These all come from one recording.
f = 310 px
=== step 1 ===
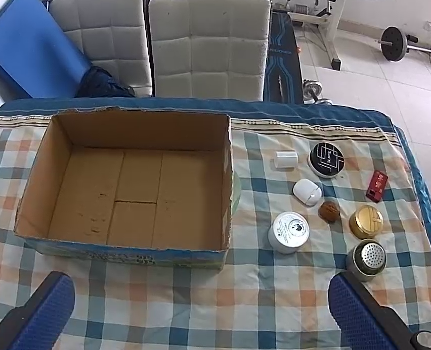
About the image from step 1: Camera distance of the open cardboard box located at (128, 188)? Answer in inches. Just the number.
23.2
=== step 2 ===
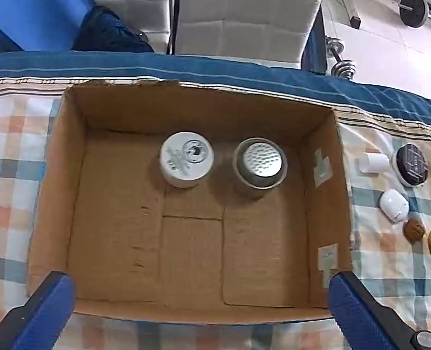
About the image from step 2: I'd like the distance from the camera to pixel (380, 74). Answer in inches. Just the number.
62.9
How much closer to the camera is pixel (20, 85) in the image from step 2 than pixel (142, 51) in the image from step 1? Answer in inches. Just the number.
24.3
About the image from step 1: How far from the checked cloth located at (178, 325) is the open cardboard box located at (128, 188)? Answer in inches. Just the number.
10.8
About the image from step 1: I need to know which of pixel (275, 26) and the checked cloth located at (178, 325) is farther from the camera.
pixel (275, 26)
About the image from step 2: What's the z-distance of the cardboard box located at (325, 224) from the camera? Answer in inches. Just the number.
15.1
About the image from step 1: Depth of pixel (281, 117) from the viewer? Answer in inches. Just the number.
27.3
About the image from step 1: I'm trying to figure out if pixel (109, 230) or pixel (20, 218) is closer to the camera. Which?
pixel (20, 218)
